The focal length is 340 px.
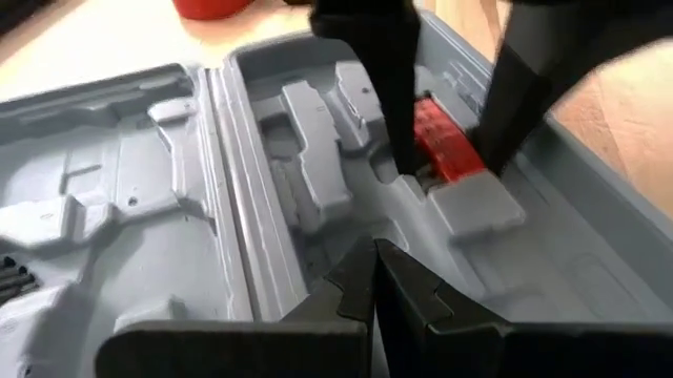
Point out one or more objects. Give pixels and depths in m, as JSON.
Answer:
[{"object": "grey block", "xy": [473, 200], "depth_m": 0.135}, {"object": "holder", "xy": [447, 148], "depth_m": 0.151}]

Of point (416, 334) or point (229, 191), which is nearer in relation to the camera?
point (416, 334)

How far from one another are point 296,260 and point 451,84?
13.0 centimetres

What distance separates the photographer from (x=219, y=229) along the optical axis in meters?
0.126

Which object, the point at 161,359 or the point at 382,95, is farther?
the point at 382,95

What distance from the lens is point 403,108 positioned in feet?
0.420

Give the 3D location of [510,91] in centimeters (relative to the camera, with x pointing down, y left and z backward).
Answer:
(-3.7, -6.3, -12.5)

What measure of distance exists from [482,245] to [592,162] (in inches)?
2.17

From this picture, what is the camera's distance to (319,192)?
13.9 cm

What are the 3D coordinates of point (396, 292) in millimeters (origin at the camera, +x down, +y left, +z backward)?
(22, -12, -74)

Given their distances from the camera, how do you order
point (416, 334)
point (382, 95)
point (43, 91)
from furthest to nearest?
point (43, 91), point (382, 95), point (416, 334)

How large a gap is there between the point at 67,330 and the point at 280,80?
0.498ft

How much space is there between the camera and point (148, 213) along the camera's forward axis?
152 millimetres

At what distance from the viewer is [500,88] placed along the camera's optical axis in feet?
0.430

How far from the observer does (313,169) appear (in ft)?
0.479

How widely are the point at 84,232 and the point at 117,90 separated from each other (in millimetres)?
89

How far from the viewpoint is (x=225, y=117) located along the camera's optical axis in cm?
15.9

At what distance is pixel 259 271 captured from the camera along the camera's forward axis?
11.4cm
